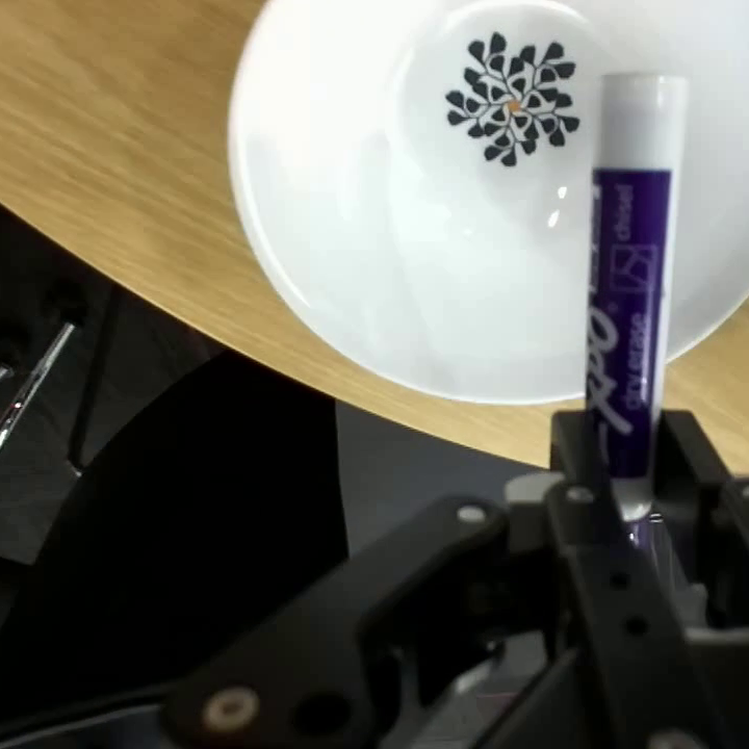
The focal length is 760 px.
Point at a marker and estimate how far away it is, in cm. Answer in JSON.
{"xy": [645, 100], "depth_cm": 13.4}
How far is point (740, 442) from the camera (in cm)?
35.2
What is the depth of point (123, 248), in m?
0.280
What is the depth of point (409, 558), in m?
0.109
